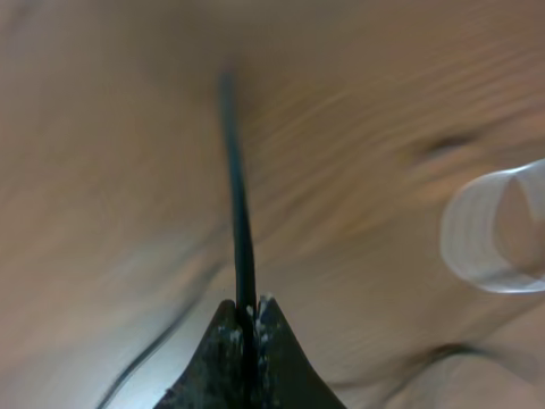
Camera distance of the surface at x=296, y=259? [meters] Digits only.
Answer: 0.318
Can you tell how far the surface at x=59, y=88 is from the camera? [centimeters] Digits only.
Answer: 29.0
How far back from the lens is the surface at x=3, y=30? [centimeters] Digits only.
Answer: 28.4
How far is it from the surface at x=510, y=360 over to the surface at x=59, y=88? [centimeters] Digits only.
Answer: 45.9
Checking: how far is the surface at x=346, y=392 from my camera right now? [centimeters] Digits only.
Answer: 31.8
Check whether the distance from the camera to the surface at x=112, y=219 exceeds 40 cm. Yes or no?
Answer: no
